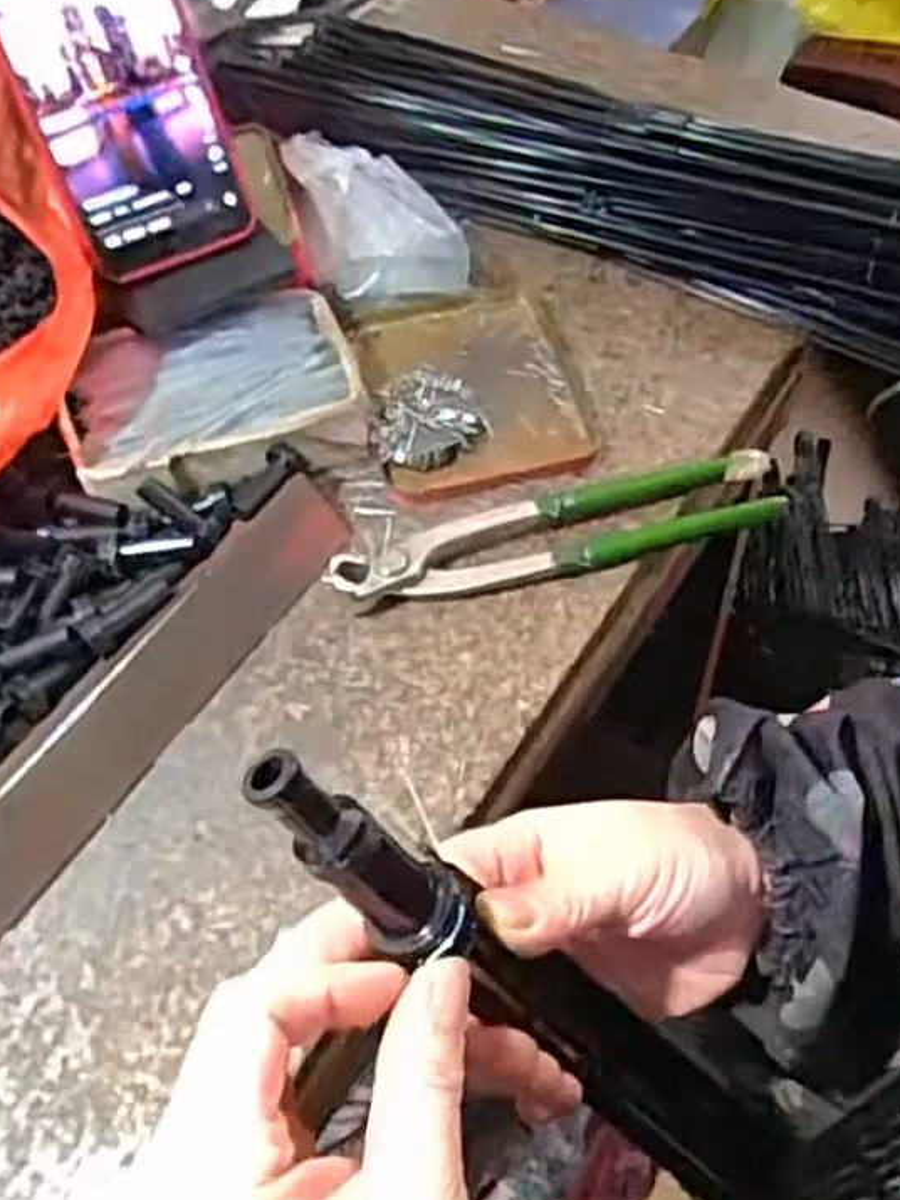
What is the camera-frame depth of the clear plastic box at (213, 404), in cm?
50.6
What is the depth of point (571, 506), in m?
0.475
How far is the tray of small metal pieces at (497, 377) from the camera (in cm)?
53.4
